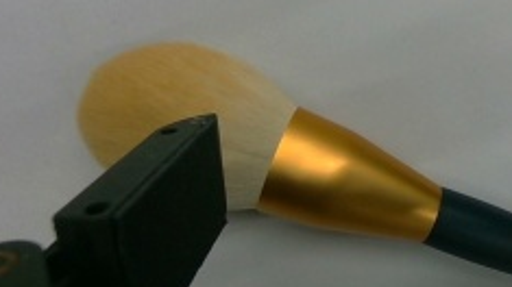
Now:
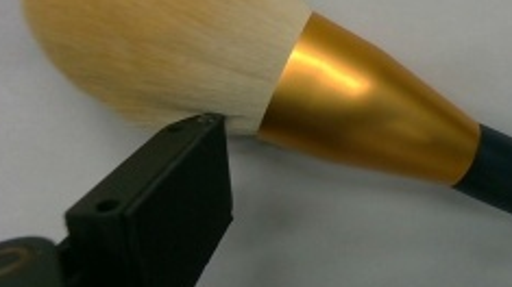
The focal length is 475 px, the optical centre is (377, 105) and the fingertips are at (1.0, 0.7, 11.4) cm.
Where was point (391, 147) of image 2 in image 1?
[367, 211]
